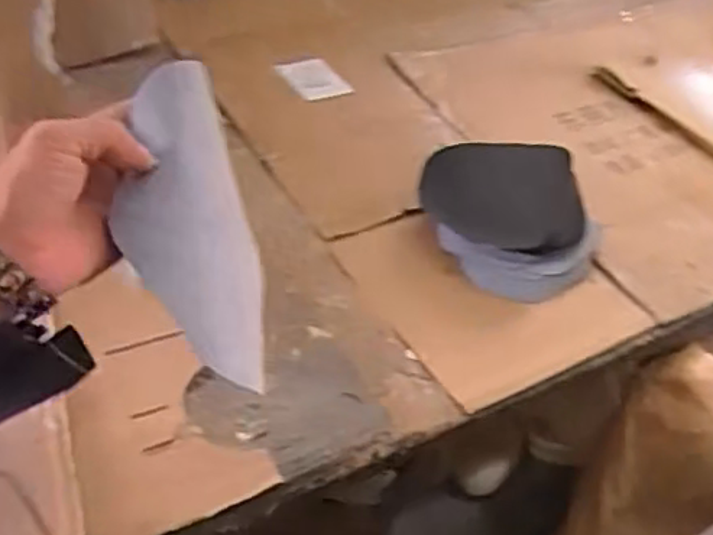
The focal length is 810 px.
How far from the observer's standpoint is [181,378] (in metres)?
0.963

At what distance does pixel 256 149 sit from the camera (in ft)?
4.555

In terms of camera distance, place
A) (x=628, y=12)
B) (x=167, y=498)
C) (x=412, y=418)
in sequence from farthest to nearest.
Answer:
(x=628, y=12)
(x=412, y=418)
(x=167, y=498)

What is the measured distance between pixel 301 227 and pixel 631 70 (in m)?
0.954

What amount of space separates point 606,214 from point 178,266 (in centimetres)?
110.5

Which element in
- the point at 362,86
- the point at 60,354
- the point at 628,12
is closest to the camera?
the point at 60,354

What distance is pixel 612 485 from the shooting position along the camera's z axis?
1.299 m

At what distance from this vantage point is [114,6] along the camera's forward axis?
59.84 inches

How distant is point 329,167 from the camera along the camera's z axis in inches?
63.74

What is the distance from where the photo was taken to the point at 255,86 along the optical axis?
1679 millimetres

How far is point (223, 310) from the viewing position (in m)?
0.476

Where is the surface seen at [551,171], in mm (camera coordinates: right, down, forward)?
(320, -158, 1315)

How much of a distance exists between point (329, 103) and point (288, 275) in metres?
0.543

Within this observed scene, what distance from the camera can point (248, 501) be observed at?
893 millimetres

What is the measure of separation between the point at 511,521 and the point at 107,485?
3.007 feet

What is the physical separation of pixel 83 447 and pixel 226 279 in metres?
0.499

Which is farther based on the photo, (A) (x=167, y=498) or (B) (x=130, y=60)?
(B) (x=130, y=60)

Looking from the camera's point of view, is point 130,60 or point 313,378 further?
point 130,60

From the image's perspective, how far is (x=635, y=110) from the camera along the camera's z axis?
1.643 m

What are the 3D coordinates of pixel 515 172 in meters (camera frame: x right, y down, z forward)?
(0.254, -0.151, 1.283)

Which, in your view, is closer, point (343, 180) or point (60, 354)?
point (60, 354)

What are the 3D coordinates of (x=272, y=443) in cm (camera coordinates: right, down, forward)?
(-9.6, 20.2, 94.5)

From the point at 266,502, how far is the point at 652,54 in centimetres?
145.2
